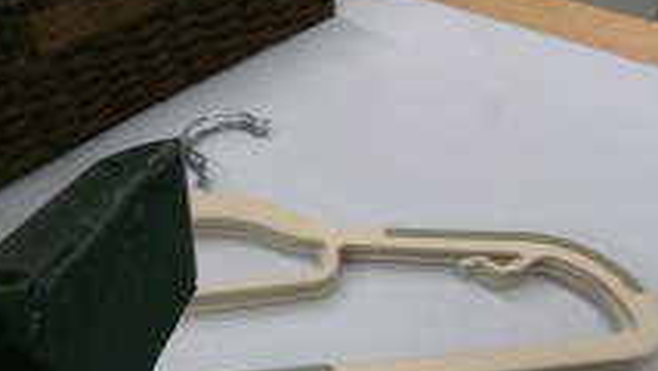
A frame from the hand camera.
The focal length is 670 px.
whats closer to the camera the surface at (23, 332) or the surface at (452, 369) surface at (23, 332)
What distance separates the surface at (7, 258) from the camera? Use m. 0.072
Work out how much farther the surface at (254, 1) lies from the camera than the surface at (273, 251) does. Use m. 0.135
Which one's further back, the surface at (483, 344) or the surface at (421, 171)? surface at (421, 171)
